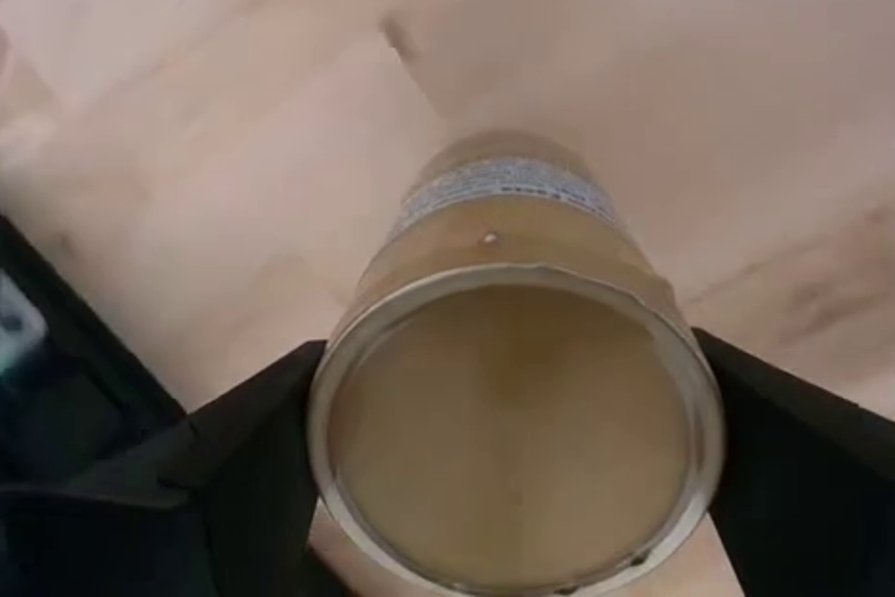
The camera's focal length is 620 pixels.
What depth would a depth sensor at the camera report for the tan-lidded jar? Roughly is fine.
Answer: ~9 centimetres.
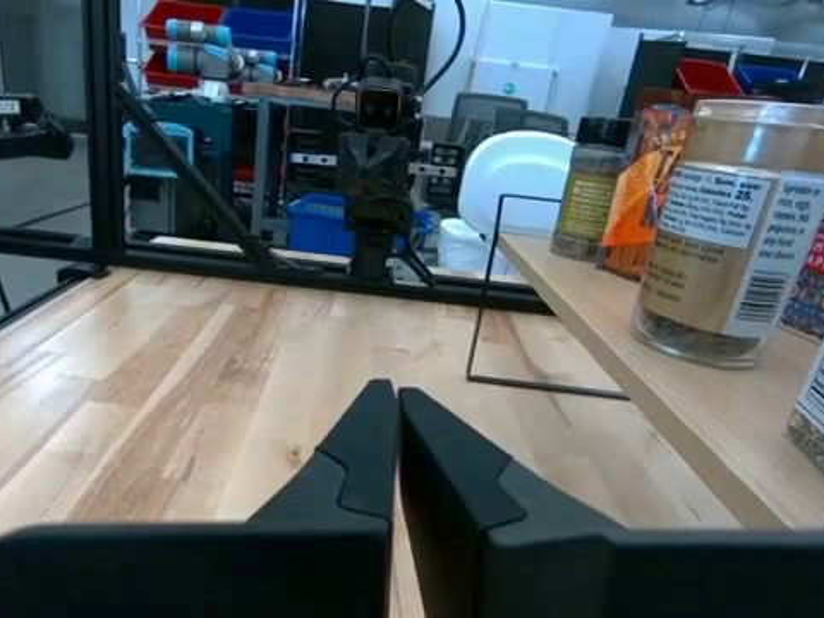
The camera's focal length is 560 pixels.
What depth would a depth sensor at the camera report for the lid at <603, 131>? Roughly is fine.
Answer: ~41 centimetres.
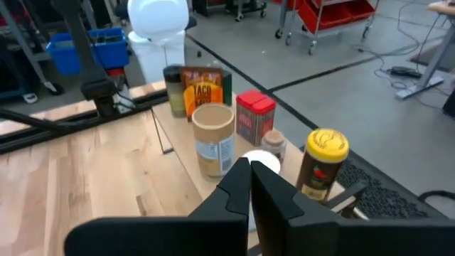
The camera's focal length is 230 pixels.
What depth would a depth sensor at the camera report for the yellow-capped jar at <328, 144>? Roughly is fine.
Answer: ~27 centimetres.
